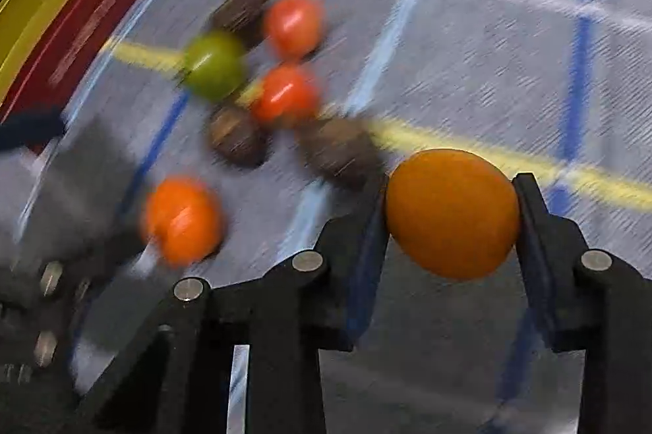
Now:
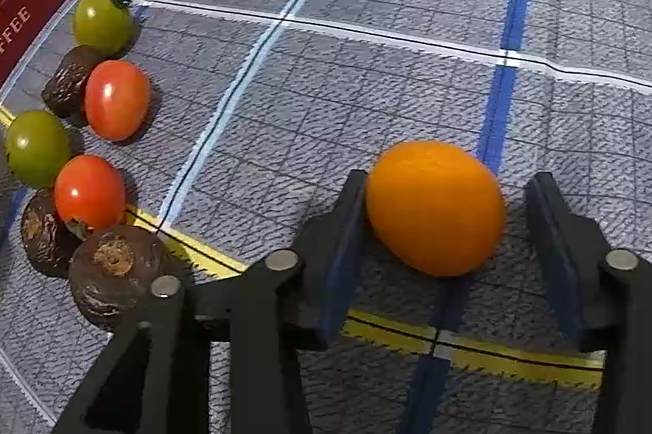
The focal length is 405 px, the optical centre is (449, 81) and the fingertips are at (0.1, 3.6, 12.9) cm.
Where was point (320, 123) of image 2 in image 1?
[466, 46]
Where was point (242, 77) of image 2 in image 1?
[398, 12]
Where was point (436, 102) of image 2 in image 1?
[542, 33]
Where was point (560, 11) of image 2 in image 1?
out of view
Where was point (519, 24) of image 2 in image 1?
out of view
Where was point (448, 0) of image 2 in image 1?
out of view
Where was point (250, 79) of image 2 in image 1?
[407, 13]
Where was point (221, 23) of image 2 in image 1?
out of view
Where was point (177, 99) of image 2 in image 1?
[342, 28]
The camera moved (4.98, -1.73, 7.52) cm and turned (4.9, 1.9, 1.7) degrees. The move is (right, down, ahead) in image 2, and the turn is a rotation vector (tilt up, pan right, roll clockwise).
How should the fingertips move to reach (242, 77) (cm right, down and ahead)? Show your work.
Same point in image 1: (398, 12)
Lens distortion: too large to triangulate
Depth by eye ≈ 15.5 cm
Right of the camera ≈ -8.7 cm
Down from the camera ≈ -0.2 cm
Offset = (right, down, depth) − fingertips = (-8.7, -0.2, 15.5) − (0.1, 3.6, 12.9) = (-8.8, -3.8, 2.6) cm
Would closing now pinch that exact spot? no
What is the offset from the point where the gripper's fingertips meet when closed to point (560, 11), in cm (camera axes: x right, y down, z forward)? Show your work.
Same point in image 1: out of view, so can't triangulate
Depth by eye ≈ 18.0 cm
Right of the camera ≈ 5.1 cm
Down from the camera ≈ -3.2 cm
Offset = (right, down, depth) − fingertips = (5.1, -3.2, 18.0) − (0.1, 3.6, 12.9) = (5.0, -6.8, 5.1) cm
Would closing now pinch that exact spot? no
